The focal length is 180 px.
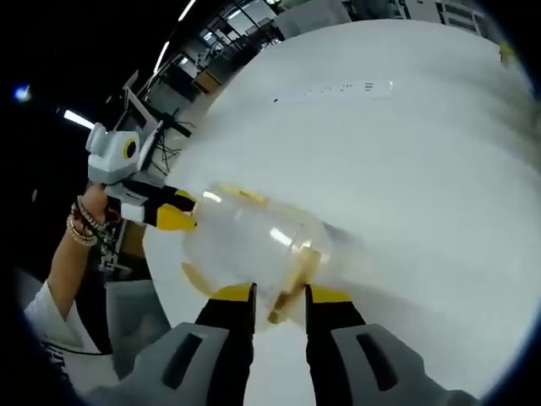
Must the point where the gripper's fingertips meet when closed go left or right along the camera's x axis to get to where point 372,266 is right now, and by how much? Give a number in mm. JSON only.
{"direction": "right", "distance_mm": 78}

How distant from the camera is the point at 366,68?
0.242 meters

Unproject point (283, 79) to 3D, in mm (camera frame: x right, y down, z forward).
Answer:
(15, -335, 392)

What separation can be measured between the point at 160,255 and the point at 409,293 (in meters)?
0.566

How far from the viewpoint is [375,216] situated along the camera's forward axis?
16.2cm

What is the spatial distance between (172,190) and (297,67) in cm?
44.8

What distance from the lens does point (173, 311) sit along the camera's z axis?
0.304 meters

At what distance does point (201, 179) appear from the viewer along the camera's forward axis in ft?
1.356

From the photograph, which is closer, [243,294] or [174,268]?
[243,294]

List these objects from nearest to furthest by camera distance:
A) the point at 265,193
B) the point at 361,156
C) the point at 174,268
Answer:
1. the point at 361,156
2. the point at 265,193
3. the point at 174,268

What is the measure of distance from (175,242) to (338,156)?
0.407 m

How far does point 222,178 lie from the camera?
0.354m

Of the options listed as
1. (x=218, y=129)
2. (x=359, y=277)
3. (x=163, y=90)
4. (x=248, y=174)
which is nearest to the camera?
(x=359, y=277)

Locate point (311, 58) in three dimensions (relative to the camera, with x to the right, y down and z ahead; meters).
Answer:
(0.094, -0.413, 0.371)

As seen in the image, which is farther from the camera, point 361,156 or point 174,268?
point 174,268

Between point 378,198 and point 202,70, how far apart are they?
556.4 cm

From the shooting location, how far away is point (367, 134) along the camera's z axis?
7.81 inches

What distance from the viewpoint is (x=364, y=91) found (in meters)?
0.225

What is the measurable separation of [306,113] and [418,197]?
0.227 m

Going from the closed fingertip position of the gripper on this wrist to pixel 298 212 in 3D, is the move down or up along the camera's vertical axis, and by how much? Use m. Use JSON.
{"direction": "up", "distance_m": 0.047}

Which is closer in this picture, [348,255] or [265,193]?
[348,255]

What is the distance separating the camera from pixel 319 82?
0.300 metres

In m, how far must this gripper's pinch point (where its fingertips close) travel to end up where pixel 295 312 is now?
0.075

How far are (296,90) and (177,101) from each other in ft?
20.031

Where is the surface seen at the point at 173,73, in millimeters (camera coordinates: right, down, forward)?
(-3227, -4107, 3677)

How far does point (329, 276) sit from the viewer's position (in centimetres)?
16.7

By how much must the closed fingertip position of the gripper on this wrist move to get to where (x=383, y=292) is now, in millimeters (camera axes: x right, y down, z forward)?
(85, 24, 2)
